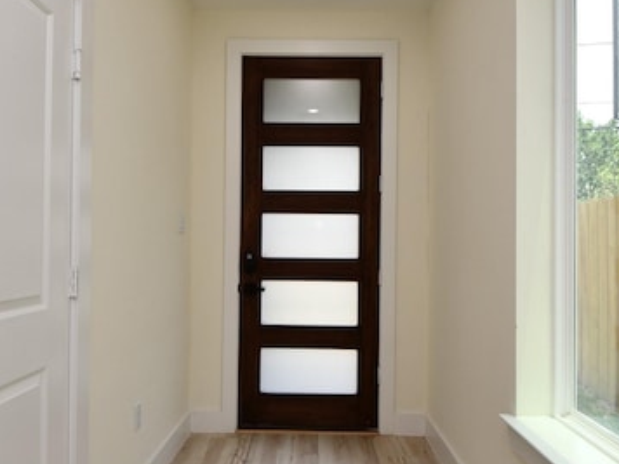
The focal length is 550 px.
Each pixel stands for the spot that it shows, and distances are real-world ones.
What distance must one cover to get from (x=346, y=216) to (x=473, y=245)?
1.20 metres

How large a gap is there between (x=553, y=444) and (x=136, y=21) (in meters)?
2.27

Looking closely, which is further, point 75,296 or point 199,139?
point 199,139

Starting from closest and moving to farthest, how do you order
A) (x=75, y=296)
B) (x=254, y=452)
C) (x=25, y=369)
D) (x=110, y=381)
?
1. (x=25, y=369)
2. (x=75, y=296)
3. (x=110, y=381)
4. (x=254, y=452)

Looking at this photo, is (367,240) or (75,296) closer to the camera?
(75,296)

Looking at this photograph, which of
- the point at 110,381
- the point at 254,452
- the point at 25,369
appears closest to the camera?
the point at 25,369

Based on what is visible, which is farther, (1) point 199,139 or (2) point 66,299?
(1) point 199,139

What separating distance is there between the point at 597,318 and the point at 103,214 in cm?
172

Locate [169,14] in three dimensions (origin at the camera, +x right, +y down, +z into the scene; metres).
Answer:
(-0.75, -1.16, 2.96)

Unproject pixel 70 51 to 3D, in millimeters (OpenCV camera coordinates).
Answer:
(-766, -579, 1771)

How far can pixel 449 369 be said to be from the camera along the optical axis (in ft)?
9.43

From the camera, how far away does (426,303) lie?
11.3 ft

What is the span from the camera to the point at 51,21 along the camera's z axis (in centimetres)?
164

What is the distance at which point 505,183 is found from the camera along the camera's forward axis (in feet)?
6.69

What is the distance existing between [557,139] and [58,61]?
165cm

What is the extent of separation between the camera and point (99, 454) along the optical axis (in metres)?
2.00

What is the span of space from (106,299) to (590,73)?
1.85m

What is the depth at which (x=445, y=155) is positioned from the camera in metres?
2.99

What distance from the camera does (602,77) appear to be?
5.70 feet

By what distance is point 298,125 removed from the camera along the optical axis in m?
3.53

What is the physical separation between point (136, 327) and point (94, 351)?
440mm

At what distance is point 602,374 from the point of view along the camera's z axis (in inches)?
67.0

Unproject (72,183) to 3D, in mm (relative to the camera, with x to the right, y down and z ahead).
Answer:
(-768, -157, 1780)
